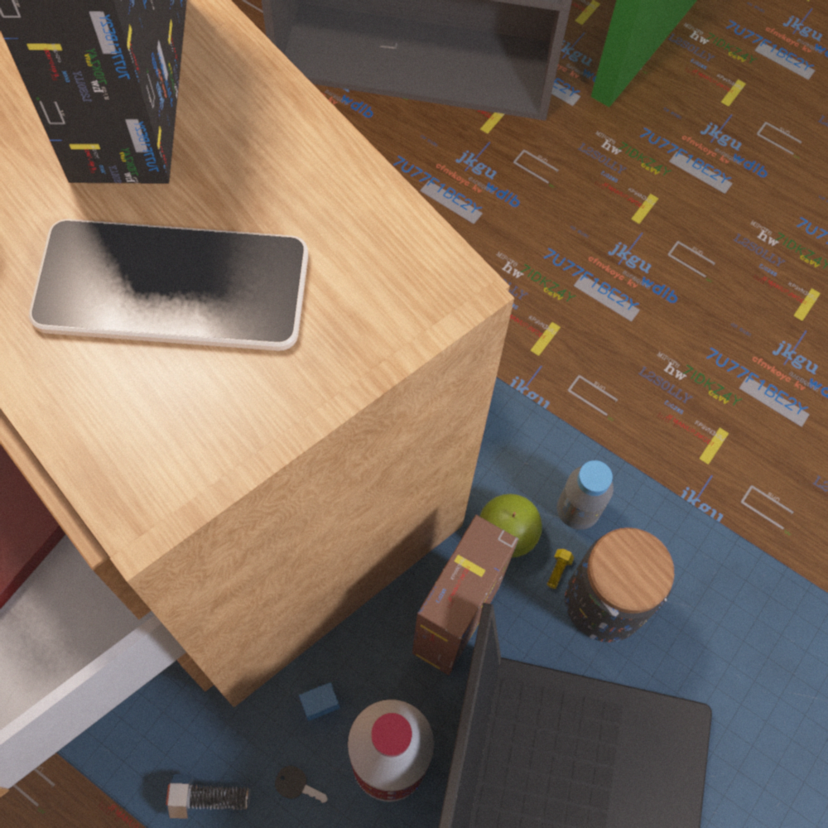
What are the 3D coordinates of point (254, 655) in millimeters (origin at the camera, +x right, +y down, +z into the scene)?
(-131, 199, 881)

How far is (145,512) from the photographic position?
58.3 cm

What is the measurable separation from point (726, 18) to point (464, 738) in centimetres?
210.5

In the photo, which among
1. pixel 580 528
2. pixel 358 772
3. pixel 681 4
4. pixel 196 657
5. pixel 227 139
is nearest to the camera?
pixel 227 139

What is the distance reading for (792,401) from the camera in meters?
2.05

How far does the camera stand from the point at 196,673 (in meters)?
0.90

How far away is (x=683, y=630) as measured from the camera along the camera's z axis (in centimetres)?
101.9

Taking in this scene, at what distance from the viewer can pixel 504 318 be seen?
0.66m

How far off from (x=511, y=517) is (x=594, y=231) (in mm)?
1308

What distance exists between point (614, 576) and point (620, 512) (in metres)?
0.16

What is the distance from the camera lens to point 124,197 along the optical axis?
0.66 m

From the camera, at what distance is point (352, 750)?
826 mm

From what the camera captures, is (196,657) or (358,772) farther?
(358,772)

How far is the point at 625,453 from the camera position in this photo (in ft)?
6.55

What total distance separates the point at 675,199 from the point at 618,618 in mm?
1489

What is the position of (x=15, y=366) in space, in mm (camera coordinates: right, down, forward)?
(-229, -27, 615)

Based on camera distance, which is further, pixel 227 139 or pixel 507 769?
pixel 507 769

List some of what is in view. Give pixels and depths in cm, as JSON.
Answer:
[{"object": "phone", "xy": [170, 285], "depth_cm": 63.0}, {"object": "block", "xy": [319, 701], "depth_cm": 95.8}]
